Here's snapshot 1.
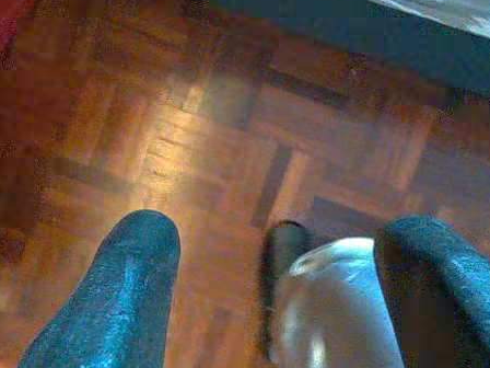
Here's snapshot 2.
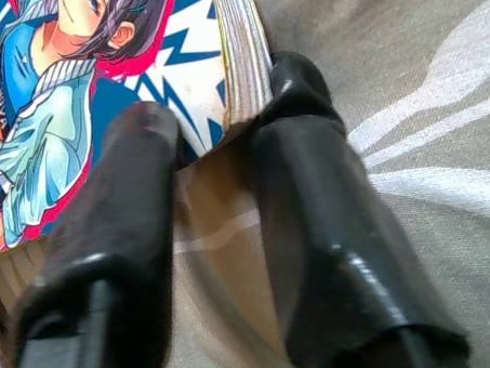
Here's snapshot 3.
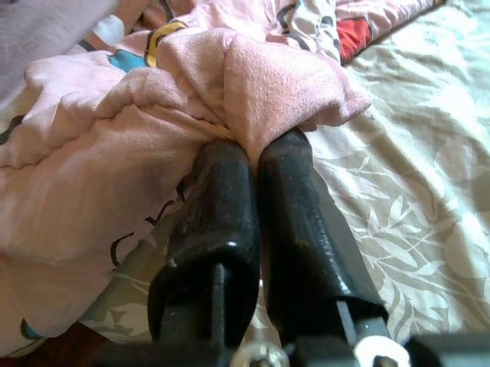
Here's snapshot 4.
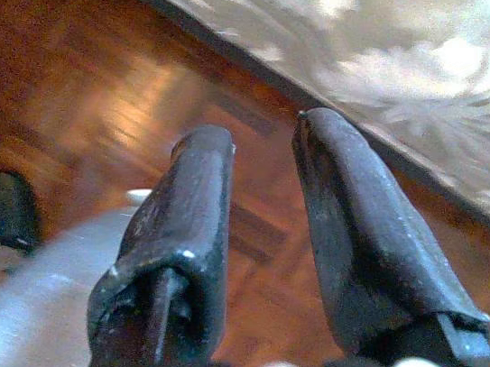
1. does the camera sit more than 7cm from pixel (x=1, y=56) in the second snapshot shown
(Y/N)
Y
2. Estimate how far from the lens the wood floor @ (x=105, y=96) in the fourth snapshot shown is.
Seen from the camera, the wood floor @ (x=105, y=96) in the fourth snapshot shown lies at a depth of 63.6cm.
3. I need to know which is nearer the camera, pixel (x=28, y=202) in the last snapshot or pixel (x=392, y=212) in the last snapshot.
Depth-wise, of pixel (x=28, y=202) in the last snapshot and pixel (x=392, y=212) in the last snapshot, the nearer is pixel (x=392, y=212) in the last snapshot.
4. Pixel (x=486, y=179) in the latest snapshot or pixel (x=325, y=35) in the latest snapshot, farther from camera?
Of pixel (x=486, y=179) in the latest snapshot and pixel (x=325, y=35) in the latest snapshot, the one farther from the camera is pixel (x=486, y=179) in the latest snapshot.
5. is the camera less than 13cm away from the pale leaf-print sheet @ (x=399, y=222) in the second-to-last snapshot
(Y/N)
N
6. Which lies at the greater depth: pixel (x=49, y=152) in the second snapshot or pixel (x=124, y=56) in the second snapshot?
Of pixel (x=49, y=152) in the second snapshot and pixel (x=124, y=56) in the second snapshot, the more remote from the camera is pixel (x=49, y=152) in the second snapshot.
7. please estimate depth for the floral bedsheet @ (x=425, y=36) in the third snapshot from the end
The floral bedsheet @ (x=425, y=36) in the third snapshot from the end lies at roughly 8.1cm from the camera.
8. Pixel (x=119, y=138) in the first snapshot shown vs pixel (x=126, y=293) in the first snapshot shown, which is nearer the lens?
Measured from the camera, the closer of pixel (x=119, y=138) in the first snapshot shown and pixel (x=126, y=293) in the first snapshot shown is pixel (x=126, y=293) in the first snapshot shown.
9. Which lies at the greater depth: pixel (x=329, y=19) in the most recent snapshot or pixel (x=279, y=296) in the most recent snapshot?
Between pixel (x=329, y=19) in the most recent snapshot and pixel (x=279, y=296) in the most recent snapshot, the greater distance from the camera belongs to pixel (x=279, y=296) in the most recent snapshot.
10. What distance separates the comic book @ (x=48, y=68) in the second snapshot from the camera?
Measured from the camera, the comic book @ (x=48, y=68) in the second snapshot is 13.4cm away.
